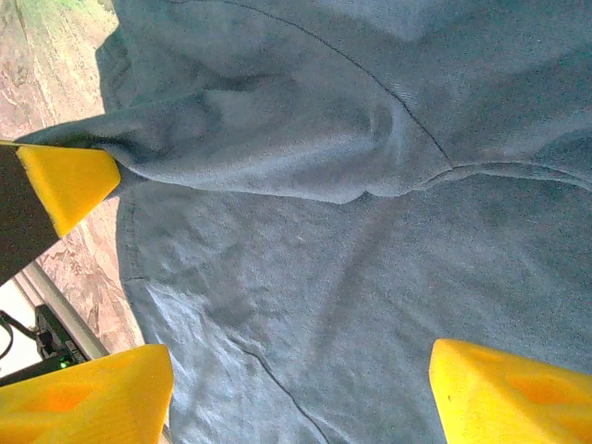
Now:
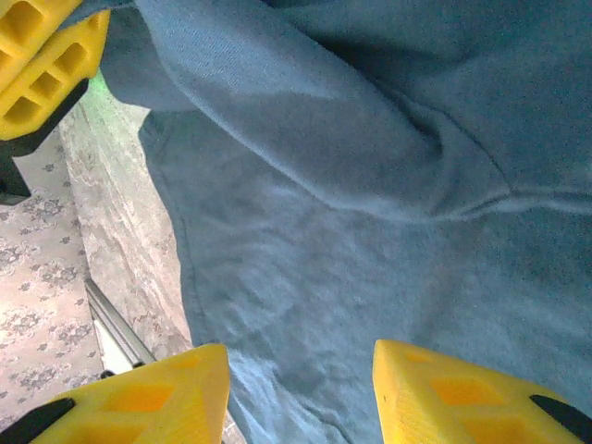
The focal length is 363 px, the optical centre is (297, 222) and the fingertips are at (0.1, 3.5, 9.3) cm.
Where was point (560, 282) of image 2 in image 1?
[465, 228]
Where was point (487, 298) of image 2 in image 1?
[409, 239]
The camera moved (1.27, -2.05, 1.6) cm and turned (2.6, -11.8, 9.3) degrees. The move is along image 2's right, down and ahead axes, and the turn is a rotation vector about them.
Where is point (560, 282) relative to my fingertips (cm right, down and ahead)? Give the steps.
Match in image 1: (465, 228)
Lens distortion: small
Corrected for the turn = (465, 228) rotated by (-2.6, 11.8, -9.3) degrees = (567, 209)
Shift in y = 209 − 282 = -73 px
Pixels from centre = 209 − 222 = -13 px
Depth = (focal length × move down − pixels from centre × move ahead) ÷ shift = (363 × (-2.05) − (-13) × 1.6) ÷ (-73) = (-744.15 − (-20.8)) ÷ (-73) = -723.35 ÷ (-73) = 9.9 cm
Right of the camera = (x − centre x) × depth ÷ focal length = (560 − 297) × 9.9 ÷ 363 = 7.2 cm
Down from the camera = (y − centre y) × depth ÷ focal length = (282 − 222) × 9.9 ÷ 363 = 1.6 cm
From the fingertips = (right, down, depth) − fingertips = (7.2, 1.6, 9.9) − (0.1, 3.5, 9.3) = (7.1, -1.9, 0.6) cm
If I closed now, would that point be between the fingertips? no
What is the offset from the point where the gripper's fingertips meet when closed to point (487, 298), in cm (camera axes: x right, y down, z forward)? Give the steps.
Match in image 1: (409, 239)
Lens distortion: small
Corrected for the turn = (409, 239) rotated by (-2.6, 11.8, -9.3) degrees = (501, 231)
Shift in y = 231 − 298 = -67 px
Pixels from centre = 231 − 222 = 9 px
Depth = (focal length × move down − pixels from centre × move ahead) ÷ shift = (363 × (-2.05) − 9 × 1.6) ÷ (-67) = (-744.15 − 14.4) ÷ (-67) = -758.55 ÷ (-67) = 11.3 cm
Right of the camera = (x − centre x) × depth ÷ focal length = (487 − 297) × 11.3 ÷ 363 = 5.9 cm
Down from the camera = (y − centre y) × depth ÷ focal length = (298 − 222) × 11.3 ÷ 363 = 2.4 cm
From the fingertips = (right, down, depth) − fingertips = (5.9, 2.4, 11.3) − (0.1, 3.5, 9.3) = (5.8, -1.1, 2.0) cm
If I closed now, would that point be between the fingertips? no
